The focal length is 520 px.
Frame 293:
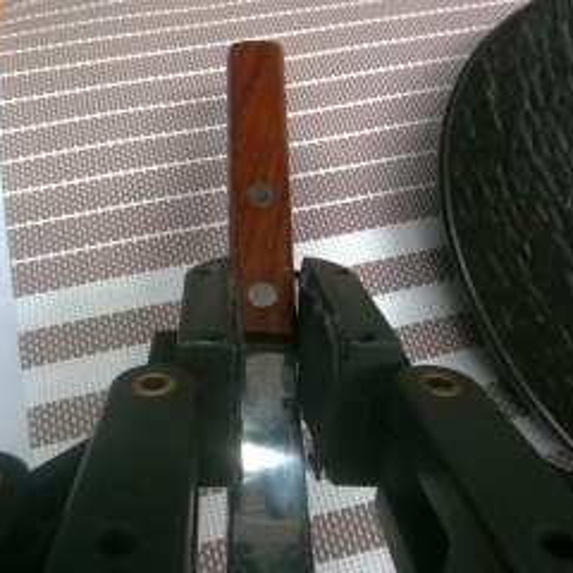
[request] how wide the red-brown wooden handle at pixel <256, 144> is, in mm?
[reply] 13 mm
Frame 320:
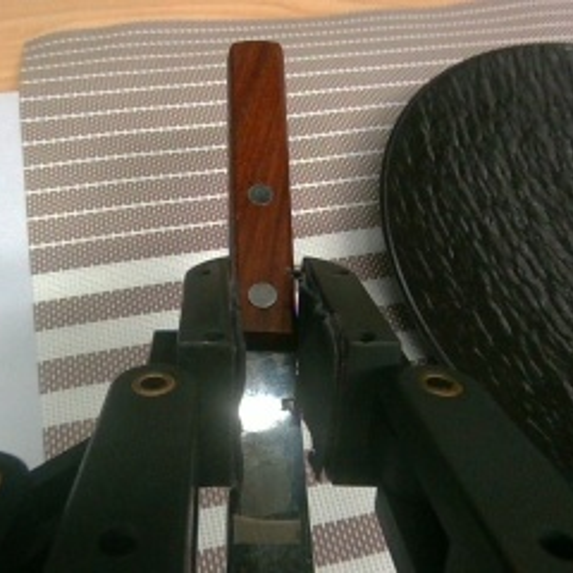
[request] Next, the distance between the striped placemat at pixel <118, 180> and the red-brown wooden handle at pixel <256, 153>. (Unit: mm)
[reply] 111 mm
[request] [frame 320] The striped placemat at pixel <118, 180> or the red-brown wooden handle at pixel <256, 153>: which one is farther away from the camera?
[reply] the striped placemat
